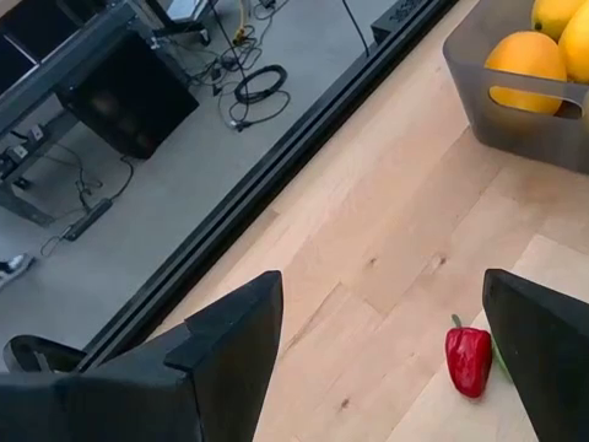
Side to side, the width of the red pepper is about 25 millimeters.
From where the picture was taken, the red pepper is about 212 millimeters away.
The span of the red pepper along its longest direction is 36 millimeters.
